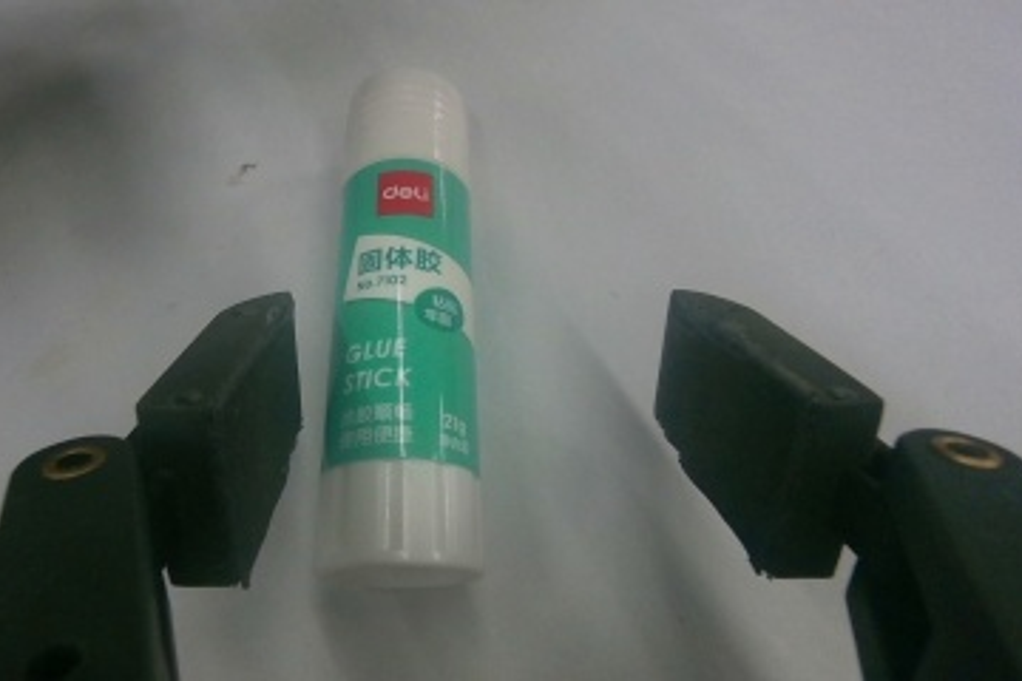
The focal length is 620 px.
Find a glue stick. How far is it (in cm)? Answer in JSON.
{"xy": [401, 534], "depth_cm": 8.2}
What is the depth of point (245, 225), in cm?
13.7
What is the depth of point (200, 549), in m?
0.070
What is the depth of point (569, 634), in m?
0.097
